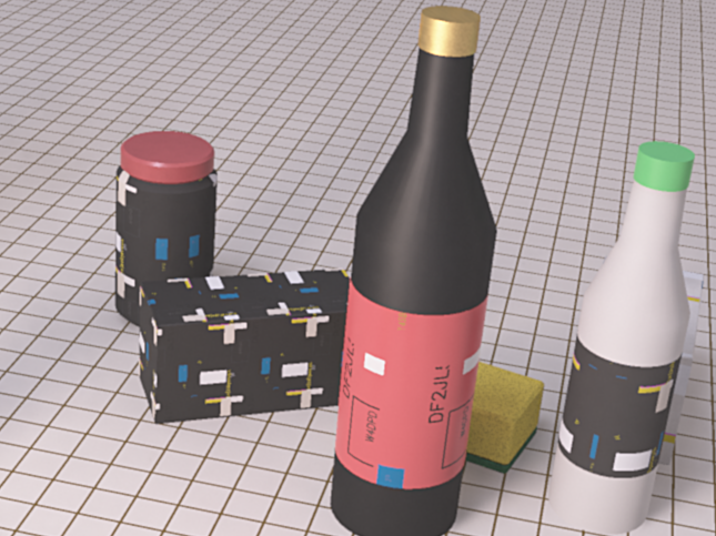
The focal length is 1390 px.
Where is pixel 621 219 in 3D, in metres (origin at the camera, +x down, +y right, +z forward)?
(-0.044, 0.235, 1.244)

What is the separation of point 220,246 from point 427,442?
0.404 m

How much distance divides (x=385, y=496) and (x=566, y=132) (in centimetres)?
73.2

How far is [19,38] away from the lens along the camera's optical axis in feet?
5.111

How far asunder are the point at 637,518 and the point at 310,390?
0.225 m

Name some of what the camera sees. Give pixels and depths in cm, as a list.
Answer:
- box (242, 343): 87.8 cm
- bottle (416, 307): 72.7 cm
- jar (163, 213): 94.6 cm

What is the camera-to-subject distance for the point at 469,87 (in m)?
0.705

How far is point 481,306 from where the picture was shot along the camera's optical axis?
2.453 feet

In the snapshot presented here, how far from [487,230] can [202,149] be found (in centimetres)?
29.8

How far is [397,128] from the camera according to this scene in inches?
55.23

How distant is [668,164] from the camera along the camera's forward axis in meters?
0.734

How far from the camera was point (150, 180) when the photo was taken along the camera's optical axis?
0.939 m

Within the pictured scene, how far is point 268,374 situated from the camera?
0.894 meters

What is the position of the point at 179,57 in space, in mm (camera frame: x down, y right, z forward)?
(-234, -198, 1546)

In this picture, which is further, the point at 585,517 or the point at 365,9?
the point at 365,9

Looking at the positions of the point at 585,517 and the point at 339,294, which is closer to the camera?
the point at 585,517

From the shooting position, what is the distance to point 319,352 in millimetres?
899

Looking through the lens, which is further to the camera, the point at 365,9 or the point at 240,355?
the point at 365,9
